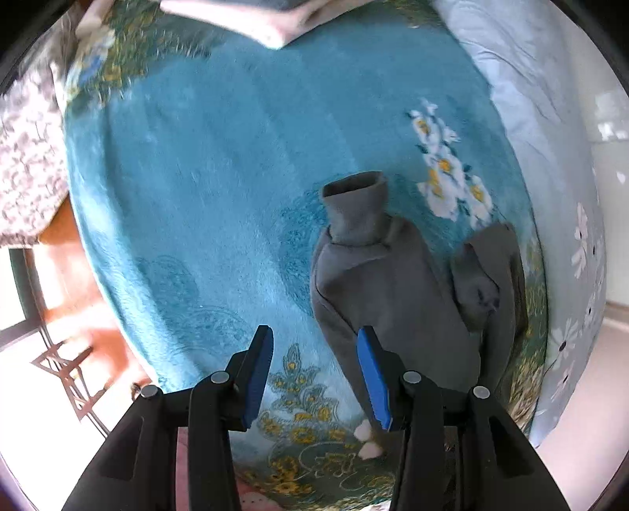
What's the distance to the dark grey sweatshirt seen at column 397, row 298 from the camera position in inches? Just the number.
10.1
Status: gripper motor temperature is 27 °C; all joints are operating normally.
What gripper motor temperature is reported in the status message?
The reported gripper motor temperature is 27 °C.
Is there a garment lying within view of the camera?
Yes, a garment is lying within view.
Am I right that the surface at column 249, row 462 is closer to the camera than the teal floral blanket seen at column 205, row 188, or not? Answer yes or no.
No
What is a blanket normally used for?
Keeping a person warm in bed.
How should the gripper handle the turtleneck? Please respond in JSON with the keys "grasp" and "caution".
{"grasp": "Pinch a fold of the fabric gently between the jaws", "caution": "Avoid pulling hard, and avoid catching the bedding underneath"}
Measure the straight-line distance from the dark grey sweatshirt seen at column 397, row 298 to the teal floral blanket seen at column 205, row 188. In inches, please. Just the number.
9.5
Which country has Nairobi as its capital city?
Nairobi is the capital city of Kenya.
